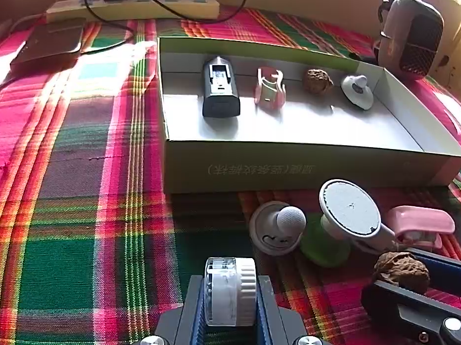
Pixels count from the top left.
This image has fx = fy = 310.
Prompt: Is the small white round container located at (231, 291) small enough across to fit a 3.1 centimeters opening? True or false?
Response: True

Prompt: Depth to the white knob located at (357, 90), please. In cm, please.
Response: I'd say 26.0 centimeters.

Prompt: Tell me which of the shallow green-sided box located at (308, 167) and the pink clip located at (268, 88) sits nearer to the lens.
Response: The shallow green-sided box is nearer.

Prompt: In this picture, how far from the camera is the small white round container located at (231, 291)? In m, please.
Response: Somewhere near 0.105 meters.

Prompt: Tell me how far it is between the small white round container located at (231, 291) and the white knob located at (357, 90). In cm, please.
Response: Approximately 24.4 centimeters.

